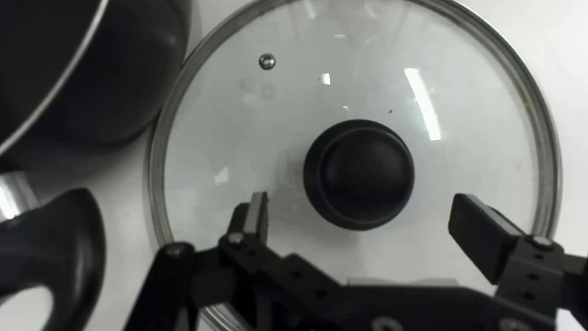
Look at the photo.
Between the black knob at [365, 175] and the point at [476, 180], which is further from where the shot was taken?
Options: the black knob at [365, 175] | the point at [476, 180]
the point at [476, 180]
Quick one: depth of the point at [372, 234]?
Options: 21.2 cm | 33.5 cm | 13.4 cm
21.2 cm
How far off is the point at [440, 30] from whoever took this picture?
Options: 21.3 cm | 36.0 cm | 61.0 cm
21.3 cm
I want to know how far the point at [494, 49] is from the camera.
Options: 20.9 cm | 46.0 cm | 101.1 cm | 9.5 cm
20.9 cm
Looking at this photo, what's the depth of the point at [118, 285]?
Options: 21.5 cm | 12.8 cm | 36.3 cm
21.5 cm
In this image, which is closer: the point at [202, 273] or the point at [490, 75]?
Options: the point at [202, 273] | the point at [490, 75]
the point at [202, 273]
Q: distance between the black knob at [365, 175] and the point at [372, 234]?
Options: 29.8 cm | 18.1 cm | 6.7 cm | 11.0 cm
6.7 cm
